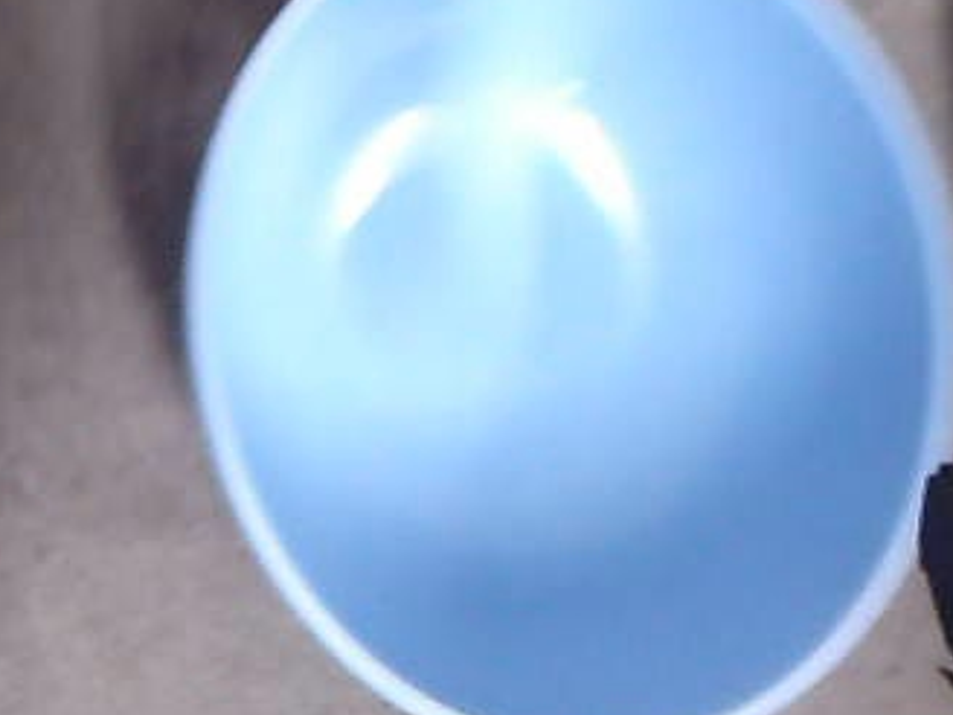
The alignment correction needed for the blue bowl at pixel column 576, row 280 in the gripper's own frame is 2.6 cm to the right and 3.8 cm down.
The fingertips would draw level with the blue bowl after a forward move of 13.6 cm.
